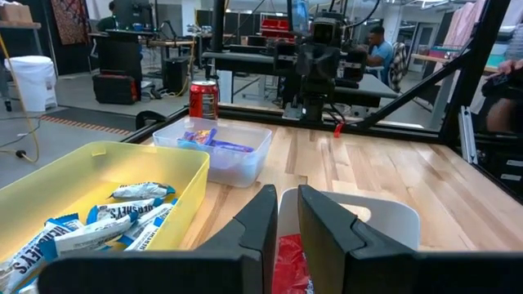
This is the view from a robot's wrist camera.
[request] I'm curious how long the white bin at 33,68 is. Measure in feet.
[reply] 2 ft
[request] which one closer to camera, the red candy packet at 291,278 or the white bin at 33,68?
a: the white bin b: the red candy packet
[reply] b
